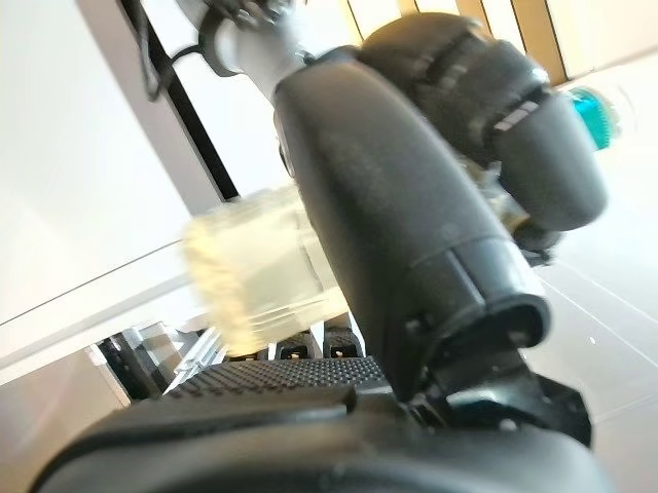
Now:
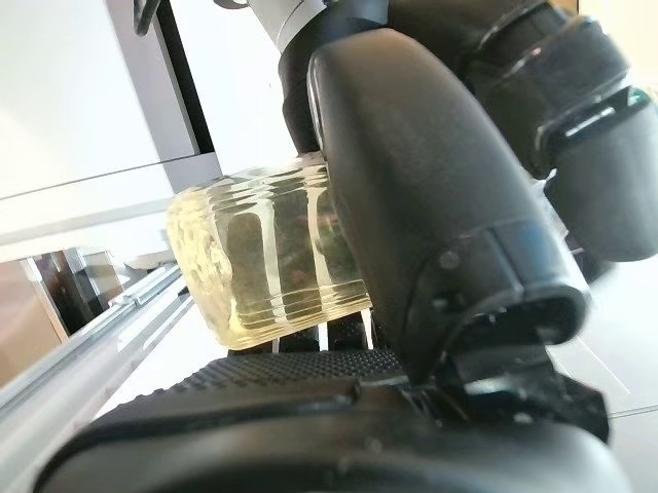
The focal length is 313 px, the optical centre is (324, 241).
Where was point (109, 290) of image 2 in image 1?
[167, 358]
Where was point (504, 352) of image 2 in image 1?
on the gripper
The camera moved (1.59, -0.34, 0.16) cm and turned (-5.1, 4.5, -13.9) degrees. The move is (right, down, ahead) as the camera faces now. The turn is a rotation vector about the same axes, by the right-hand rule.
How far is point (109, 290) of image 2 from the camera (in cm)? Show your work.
In image 1: (167, 358)
Lens distortion: small
Without the rotation = (167, 358) rotated by (5.1, -4.5, 13.9) degrees = (118, 288)
Disparity in x = 118 - 109 = 9 px, too small to triangulate
Depth by eye ≈ 53.7 cm
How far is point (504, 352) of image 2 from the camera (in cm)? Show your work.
In image 1: it moves with the camera, so can't triangulate
Depth by eye ≈ 4.9 cm
